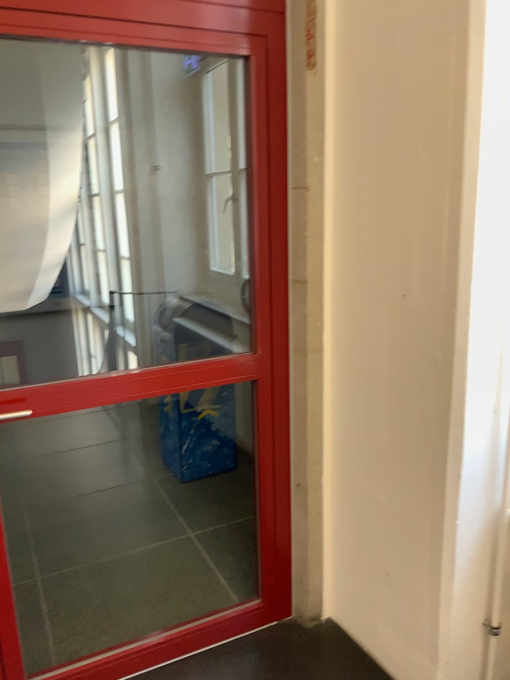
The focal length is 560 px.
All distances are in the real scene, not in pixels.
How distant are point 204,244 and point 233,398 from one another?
136cm

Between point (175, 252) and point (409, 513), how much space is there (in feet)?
9.97

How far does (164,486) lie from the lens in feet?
10.9

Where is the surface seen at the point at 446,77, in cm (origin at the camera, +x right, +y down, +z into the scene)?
(49, -65, 143)

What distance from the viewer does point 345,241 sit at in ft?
6.13

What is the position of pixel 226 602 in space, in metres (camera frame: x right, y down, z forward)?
(-0.12, 1.12, 2.35)

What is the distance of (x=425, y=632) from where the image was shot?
1784 millimetres

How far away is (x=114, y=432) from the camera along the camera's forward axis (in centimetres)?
407

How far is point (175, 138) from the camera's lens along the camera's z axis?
13.7 ft

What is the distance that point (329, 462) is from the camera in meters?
2.07

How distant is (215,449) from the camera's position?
342 cm

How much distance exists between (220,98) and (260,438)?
2523mm

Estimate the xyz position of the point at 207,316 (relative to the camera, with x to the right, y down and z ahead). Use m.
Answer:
(-0.27, -0.10, 3.29)

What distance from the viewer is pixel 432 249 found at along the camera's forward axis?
155cm

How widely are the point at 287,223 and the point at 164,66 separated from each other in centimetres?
288

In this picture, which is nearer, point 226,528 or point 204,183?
point 226,528

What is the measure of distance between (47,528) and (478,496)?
2152 millimetres

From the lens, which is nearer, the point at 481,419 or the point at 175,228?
the point at 481,419

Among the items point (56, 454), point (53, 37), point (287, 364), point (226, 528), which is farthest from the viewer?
point (56, 454)

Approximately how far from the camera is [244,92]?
3316mm

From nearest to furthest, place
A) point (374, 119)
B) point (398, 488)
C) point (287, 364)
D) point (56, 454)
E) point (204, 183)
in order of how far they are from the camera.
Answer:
point (374, 119) < point (398, 488) < point (287, 364) < point (56, 454) < point (204, 183)

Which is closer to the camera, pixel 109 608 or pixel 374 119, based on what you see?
pixel 374 119

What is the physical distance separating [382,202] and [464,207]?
32 centimetres
